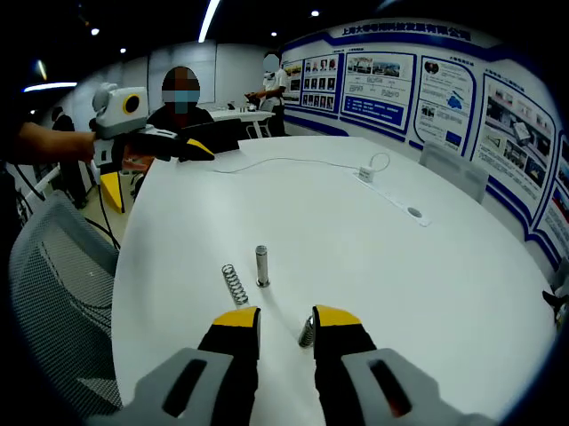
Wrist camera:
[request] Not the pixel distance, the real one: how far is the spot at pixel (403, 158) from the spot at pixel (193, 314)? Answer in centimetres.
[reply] 105.0 centimetres
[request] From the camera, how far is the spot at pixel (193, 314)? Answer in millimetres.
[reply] 169 millimetres
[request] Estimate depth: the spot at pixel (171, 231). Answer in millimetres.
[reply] 274 millimetres
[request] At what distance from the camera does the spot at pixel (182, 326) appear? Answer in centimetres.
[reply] 15.5 centimetres
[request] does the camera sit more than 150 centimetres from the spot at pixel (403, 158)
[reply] no
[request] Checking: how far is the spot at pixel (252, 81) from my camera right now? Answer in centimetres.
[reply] 368.1 centimetres
